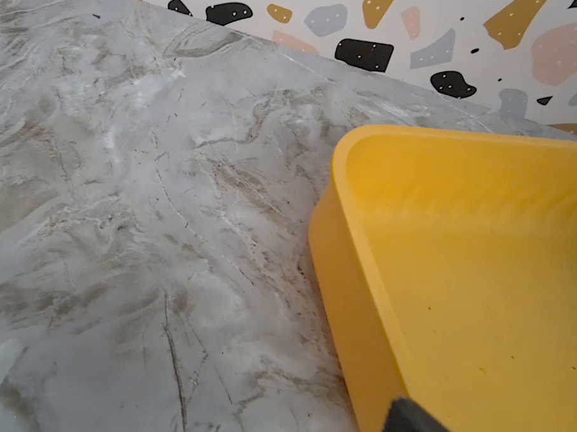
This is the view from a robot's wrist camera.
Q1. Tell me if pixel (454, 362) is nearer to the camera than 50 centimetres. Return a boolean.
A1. true

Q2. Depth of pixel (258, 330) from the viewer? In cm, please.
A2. 25.4 centimetres

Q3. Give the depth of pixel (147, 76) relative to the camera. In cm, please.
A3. 33.2 centimetres

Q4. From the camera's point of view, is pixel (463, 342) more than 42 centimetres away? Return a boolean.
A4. false

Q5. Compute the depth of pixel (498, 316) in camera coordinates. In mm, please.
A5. 328 millimetres

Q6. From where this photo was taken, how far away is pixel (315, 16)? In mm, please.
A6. 428 millimetres

